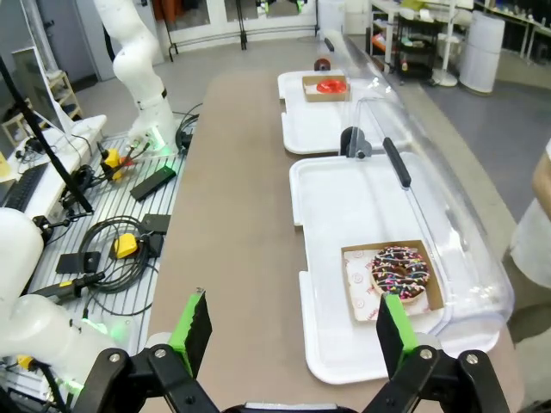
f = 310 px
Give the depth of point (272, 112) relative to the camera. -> 87.0 centimetres.
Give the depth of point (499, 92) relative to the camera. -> 284.2 centimetres.
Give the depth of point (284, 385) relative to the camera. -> 39.4 centimetres.
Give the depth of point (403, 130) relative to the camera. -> 44.7 centimetres.
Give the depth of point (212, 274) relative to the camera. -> 52.9 centimetres.
